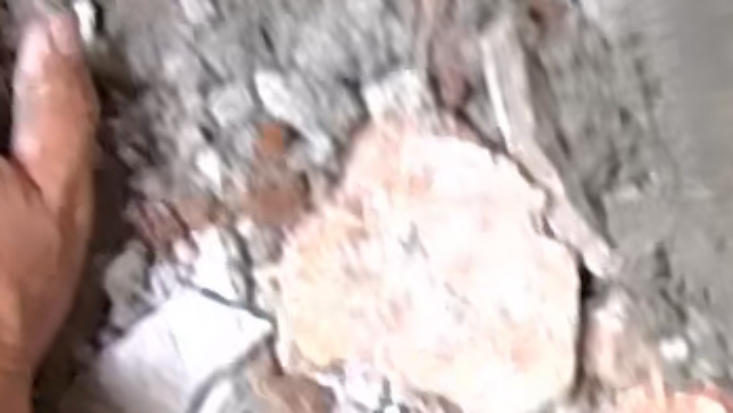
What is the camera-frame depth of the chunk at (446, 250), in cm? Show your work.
Edges: (410, 113), (410, 396)
True size across the line of sight ~ 8.9 cm
Size in the image = 396 - 113 = 283 px
Focal length ~ 1310 px
Distance = focal length * true size / size in the image = 1310 * 8.9 / 283 = 41.2 cm
